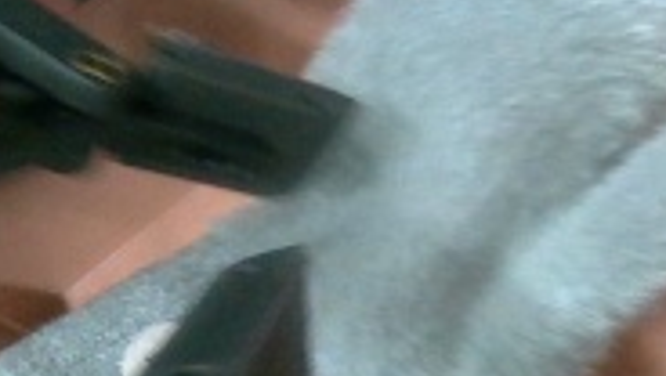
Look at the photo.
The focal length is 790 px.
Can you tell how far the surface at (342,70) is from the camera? 0.18 m
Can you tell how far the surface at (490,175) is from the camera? 0.16 m
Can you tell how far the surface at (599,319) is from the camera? 0.15 m
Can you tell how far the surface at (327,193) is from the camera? 0.16 m
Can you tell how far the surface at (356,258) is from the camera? 0.16 m
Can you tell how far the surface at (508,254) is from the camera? 0.16 m
